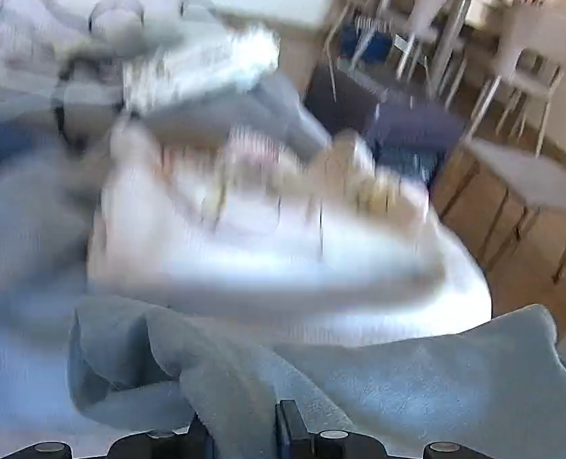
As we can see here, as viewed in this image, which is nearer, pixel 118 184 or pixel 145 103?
pixel 118 184

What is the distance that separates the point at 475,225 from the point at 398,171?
0.735m

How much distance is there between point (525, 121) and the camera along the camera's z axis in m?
2.906

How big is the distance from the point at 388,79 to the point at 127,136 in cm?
76.5

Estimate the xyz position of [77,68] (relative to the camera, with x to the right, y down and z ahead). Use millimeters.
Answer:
(-229, -190, 528)

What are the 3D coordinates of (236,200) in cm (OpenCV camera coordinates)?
(-2.8, -1.8, 31.2)

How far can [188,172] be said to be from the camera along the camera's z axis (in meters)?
0.324

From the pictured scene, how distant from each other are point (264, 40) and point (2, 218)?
0.386 meters

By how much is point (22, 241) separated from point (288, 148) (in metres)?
0.354

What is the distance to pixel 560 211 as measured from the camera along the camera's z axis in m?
1.190

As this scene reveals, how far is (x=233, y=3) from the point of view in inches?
127.35

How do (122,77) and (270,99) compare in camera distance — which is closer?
(122,77)

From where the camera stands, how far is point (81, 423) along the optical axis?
0.856ft

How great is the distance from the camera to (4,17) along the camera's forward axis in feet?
2.863

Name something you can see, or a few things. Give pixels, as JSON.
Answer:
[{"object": "light blue garment", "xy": [430, 381]}]

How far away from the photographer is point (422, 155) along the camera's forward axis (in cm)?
98.8

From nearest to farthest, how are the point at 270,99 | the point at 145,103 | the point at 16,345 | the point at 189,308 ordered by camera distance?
the point at 16,345 → the point at 189,308 → the point at 145,103 → the point at 270,99

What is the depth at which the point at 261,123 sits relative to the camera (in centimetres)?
56.1
